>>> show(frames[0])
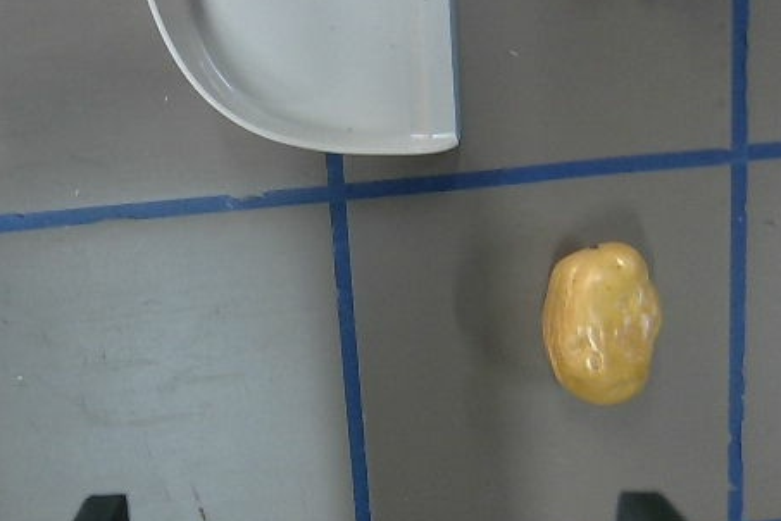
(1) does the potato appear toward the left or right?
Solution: Right
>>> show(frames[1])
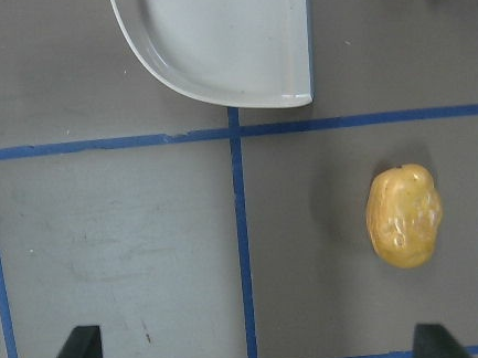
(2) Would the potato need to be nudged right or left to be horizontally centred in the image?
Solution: Left
